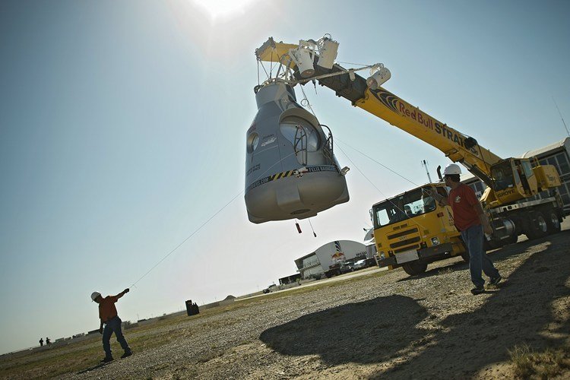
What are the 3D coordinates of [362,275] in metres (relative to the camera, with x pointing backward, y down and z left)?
(-20.28, 4.74, -4.32)

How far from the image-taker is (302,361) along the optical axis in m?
4.20

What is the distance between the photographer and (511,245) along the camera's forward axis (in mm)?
14039

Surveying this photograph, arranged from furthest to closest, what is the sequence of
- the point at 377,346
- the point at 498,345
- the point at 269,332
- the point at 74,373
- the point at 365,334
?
1. the point at 74,373
2. the point at 269,332
3. the point at 365,334
4. the point at 377,346
5. the point at 498,345

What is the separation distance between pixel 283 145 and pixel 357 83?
140 inches

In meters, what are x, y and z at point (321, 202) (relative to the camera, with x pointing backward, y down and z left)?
(-9.04, 0.31, -0.91)

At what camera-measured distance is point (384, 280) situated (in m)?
12.5

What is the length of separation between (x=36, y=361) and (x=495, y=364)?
18.9 metres

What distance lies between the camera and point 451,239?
437 inches

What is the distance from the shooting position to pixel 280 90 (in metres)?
9.94

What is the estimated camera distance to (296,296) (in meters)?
16.7

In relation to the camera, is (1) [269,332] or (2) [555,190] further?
(2) [555,190]

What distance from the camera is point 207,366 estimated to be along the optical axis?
5.11 m

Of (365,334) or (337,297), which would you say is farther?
(337,297)

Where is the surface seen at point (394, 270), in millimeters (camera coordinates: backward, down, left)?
(-16844, 3730, -5061)

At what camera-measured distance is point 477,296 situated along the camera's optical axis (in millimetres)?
5344

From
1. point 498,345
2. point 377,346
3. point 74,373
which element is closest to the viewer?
point 498,345

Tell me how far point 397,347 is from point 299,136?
608 centimetres

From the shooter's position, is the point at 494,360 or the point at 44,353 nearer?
the point at 494,360

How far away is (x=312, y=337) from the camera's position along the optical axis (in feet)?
17.8

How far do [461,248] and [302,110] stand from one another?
21.2ft

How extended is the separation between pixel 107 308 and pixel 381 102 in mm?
9646

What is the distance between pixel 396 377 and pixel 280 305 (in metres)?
10.4
